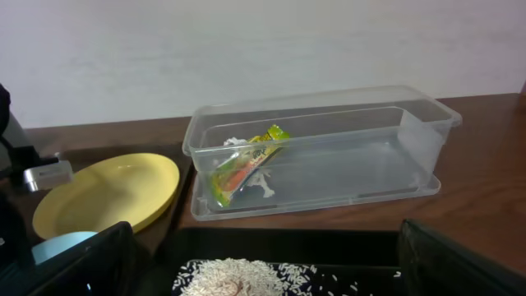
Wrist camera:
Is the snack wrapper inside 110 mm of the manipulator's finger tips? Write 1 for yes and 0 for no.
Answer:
0
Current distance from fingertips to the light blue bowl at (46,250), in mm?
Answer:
I estimate 273 mm.
